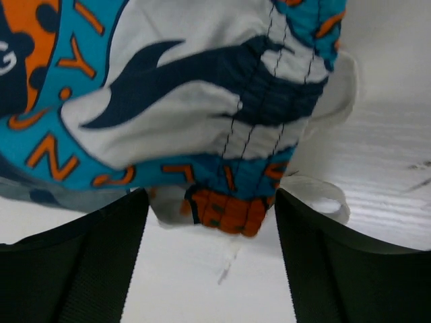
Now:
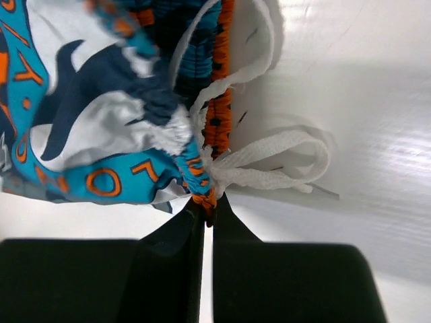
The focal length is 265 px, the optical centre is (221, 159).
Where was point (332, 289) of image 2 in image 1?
on the gripper
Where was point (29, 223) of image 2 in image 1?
out of view
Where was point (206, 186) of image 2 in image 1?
moved
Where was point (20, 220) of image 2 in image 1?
out of view
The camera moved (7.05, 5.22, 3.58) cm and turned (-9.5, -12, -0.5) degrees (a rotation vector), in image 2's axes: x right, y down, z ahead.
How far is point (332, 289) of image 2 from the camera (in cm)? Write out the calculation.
Match in image 1: it moves with the camera, so can't triangulate
Depth by eye ≈ 3.0 cm
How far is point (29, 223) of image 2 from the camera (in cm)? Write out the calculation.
Match in image 1: out of view, so can't triangulate
Depth by eye ≈ 33.0 cm
